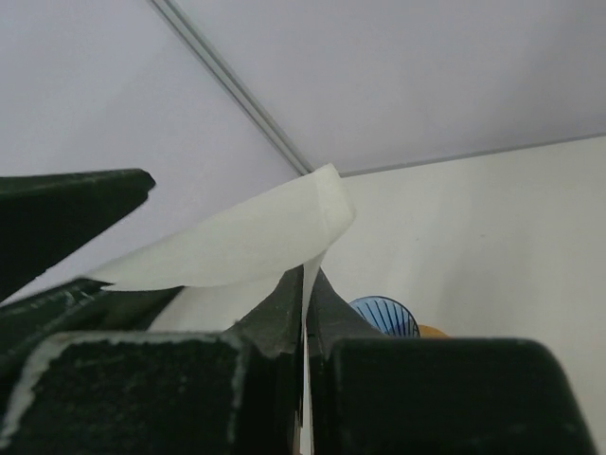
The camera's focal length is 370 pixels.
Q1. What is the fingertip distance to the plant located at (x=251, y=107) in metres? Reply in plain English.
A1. There isn't a plant in this view.

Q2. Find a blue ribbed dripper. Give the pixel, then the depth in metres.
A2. (x=383, y=318), 0.33 m

